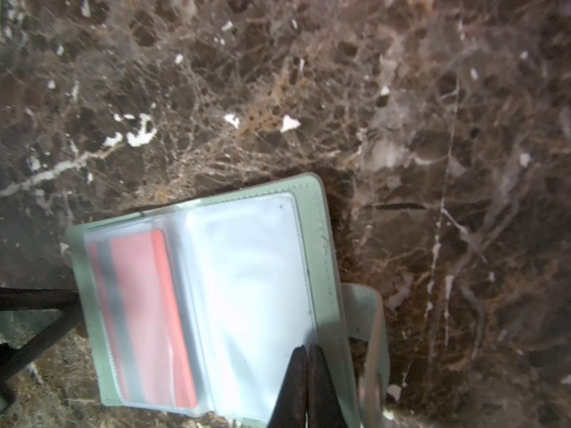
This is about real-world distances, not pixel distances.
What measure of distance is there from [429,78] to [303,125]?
4.8 cm

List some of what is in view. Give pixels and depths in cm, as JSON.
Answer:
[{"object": "red credit card", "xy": [139, 296], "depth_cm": 13.1}]

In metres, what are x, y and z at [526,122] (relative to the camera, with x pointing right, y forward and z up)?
(0.076, 0.070, 0.027)

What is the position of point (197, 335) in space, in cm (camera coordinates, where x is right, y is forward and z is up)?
(-4.2, 12.0, -5.6)

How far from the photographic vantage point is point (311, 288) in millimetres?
94

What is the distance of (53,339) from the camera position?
0.160 m

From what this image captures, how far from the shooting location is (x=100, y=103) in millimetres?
147

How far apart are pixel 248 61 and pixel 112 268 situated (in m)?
0.122

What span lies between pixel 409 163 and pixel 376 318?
0.056 meters

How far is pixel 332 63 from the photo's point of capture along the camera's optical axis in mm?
93

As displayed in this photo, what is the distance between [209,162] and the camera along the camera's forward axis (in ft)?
0.394

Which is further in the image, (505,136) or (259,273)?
(259,273)

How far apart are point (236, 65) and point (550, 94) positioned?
0.114 meters

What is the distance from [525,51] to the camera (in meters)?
0.069

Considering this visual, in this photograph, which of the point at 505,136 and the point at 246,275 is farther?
the point at 246,275

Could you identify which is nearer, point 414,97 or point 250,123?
point 414,97

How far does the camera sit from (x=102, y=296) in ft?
0.472

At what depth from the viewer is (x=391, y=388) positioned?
0.093 meters
